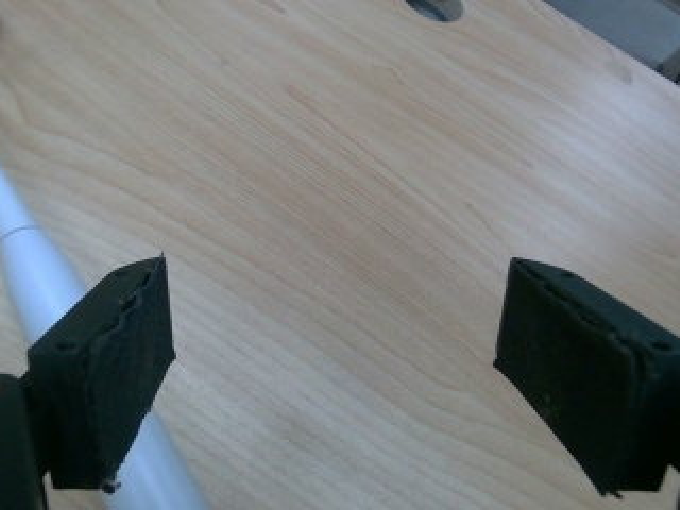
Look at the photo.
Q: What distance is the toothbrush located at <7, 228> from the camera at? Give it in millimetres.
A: Approx. 153 millimetres
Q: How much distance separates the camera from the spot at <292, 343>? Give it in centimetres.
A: Approx. 18.8 centimetres
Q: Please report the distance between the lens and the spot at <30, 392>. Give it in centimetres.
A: Approx. 6.1 centimetres
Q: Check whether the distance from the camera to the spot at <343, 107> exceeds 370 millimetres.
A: Nope
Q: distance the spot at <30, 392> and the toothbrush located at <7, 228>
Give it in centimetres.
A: Approx. 12.2 centimetres
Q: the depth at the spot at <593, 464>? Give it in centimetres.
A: Approx. 7.5 centimetres
